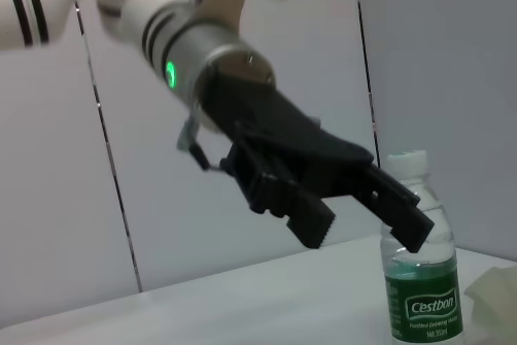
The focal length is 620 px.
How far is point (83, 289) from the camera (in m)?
0.861
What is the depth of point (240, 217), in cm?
92.9
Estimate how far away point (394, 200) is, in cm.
37.7
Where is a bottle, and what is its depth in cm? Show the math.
Pixel: (422, 282)
Endpoints: (383, 266), (457, 257)
Size in the image = √((457 - 383)² + (266 - 257)²) = 75 px
True size ≈ 5.8 cm
Depth = focal length · true size / size in the image = 620 · 5.8 / 75 = 47.9 cm
